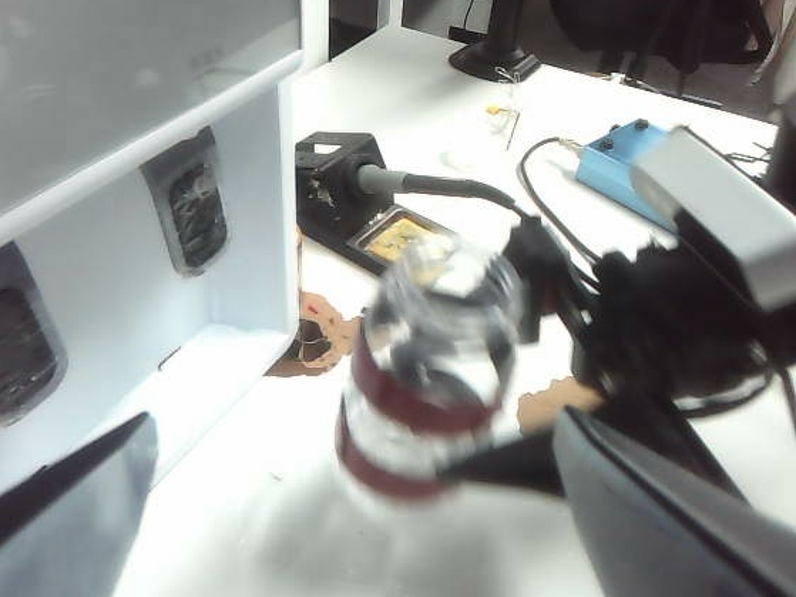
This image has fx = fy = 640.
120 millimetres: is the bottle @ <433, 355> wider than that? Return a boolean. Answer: false
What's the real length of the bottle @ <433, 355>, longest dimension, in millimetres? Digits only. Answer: 104
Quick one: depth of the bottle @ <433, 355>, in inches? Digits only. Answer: 8.8
